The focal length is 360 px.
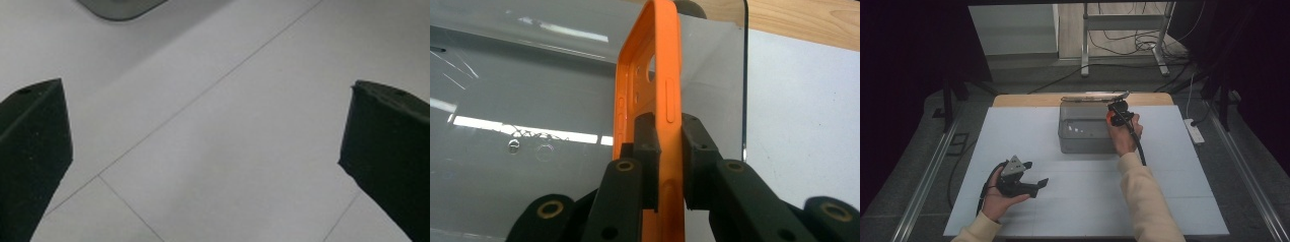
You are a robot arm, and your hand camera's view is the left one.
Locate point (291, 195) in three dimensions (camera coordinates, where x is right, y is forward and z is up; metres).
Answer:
(0.035, 0.173, -0.035)

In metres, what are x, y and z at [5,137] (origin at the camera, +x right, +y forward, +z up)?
(-0.043, 0.069, -0.003)

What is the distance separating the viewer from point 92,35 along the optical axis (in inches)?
8.42

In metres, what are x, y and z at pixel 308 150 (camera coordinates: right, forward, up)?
(0.047, 0.189, -0.015)

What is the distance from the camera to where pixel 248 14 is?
0.807 ft

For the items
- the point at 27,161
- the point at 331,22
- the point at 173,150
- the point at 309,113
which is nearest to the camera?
the point at 27,161

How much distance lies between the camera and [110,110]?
185mm

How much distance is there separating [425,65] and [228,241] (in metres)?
0.178

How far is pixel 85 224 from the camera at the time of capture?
14.8 cm

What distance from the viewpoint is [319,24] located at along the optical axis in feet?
0.824

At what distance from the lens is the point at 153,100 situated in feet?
0.631

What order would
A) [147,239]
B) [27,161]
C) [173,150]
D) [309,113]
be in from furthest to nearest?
[309,113]
[173,150]
[147,239]
[27,161]

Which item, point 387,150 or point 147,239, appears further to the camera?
point 147,239

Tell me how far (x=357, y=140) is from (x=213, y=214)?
81mm

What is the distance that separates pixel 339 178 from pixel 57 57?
0.543 feet

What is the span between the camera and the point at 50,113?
8.8cm

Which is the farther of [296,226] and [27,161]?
[296,226]

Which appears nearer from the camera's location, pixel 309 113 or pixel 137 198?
pixel 137 198

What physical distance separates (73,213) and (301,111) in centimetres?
12.9

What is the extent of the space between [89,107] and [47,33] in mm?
62

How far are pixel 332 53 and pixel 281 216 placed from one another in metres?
0.119

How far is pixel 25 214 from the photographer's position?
0.250ft

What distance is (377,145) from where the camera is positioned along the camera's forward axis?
0.093 metres
